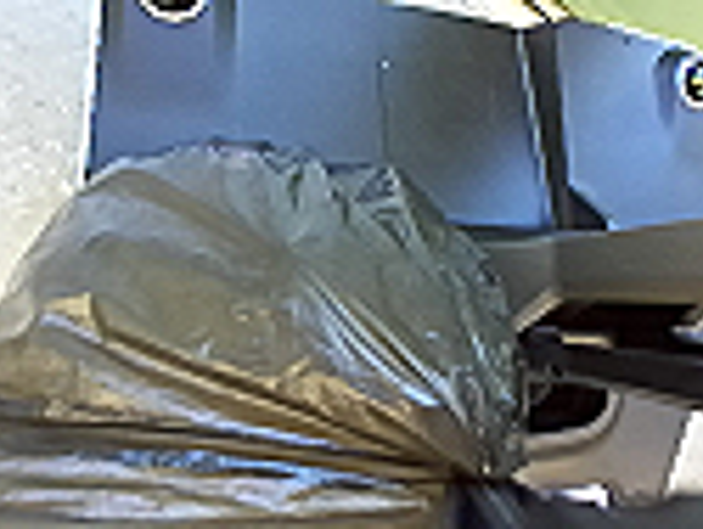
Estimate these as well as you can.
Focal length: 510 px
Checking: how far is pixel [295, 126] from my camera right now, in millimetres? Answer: about 437 millimetres
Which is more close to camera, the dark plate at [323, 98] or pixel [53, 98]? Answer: the dark plate at [323, 98]
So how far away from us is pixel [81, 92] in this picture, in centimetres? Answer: about 67.3 centimetres
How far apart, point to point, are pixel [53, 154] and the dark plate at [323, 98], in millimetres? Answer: about 410 millimetres
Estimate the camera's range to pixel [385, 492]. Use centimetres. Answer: about 12.4 centimetres
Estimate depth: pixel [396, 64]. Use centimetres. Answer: about 51.1 centimetres
